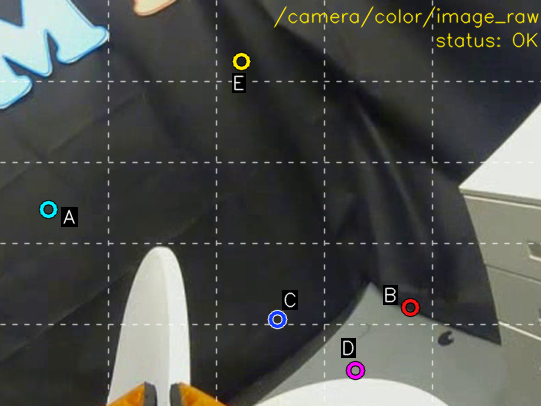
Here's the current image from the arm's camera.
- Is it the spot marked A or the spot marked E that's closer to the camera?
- The spot marked A, I think.
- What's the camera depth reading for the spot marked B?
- That's 45.4 inches.
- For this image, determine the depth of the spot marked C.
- It's roughly 46.8 inches from the lens.
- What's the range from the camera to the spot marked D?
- 41.3 inches, roughly.
